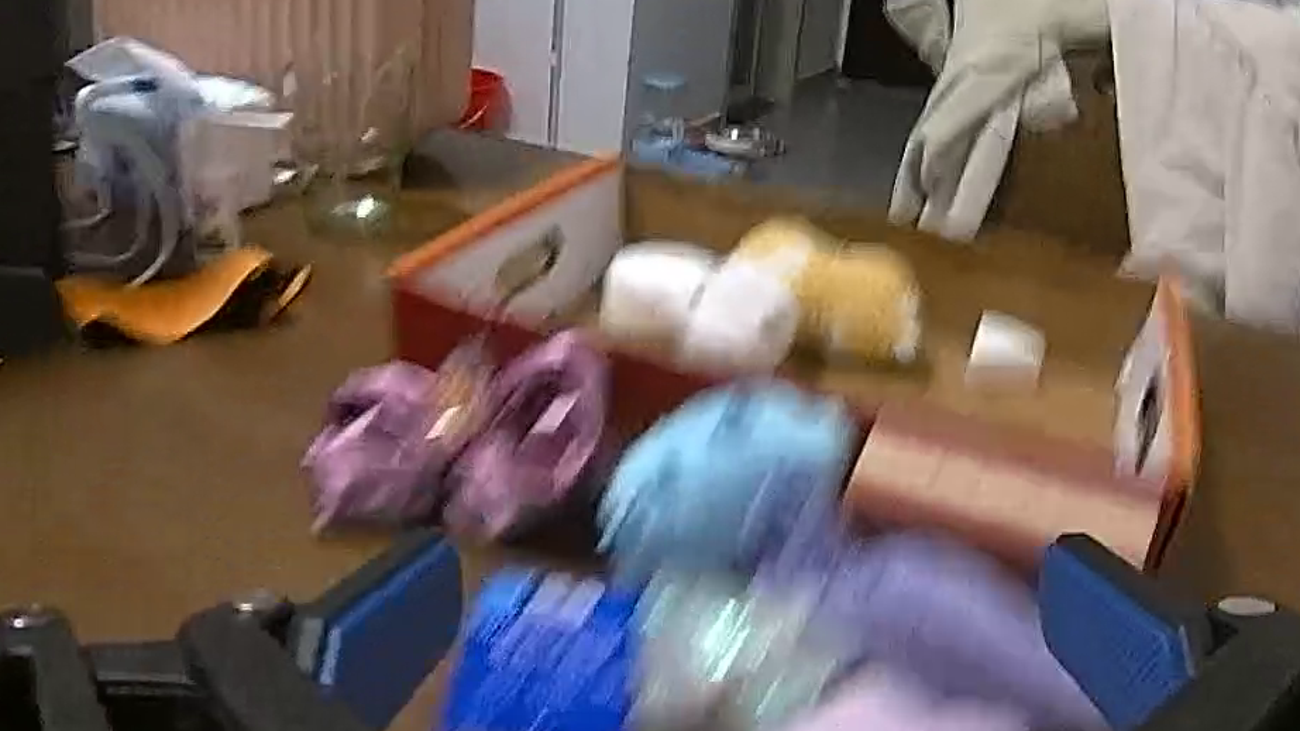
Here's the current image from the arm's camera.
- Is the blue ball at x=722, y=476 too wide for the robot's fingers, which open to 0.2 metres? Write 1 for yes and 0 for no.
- 0
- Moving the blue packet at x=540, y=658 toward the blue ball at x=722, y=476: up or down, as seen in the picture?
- Up
